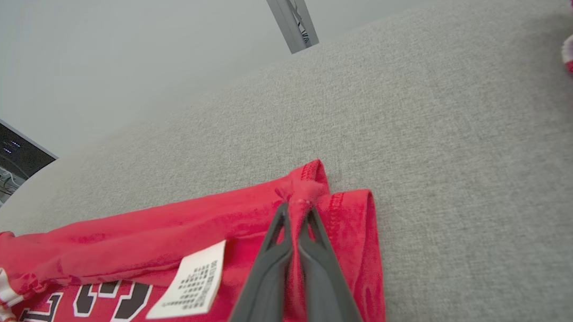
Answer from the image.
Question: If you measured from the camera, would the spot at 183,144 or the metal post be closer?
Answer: The spot at 183,144.

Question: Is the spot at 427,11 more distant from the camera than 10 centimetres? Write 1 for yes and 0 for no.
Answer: 1

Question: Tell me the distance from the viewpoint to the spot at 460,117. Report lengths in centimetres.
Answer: 15 centimetres.

